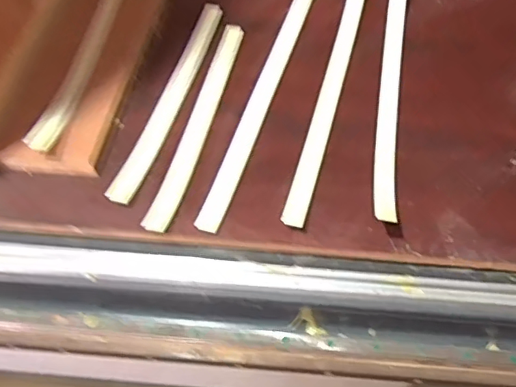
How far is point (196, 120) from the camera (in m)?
0.708
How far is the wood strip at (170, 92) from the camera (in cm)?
73.0
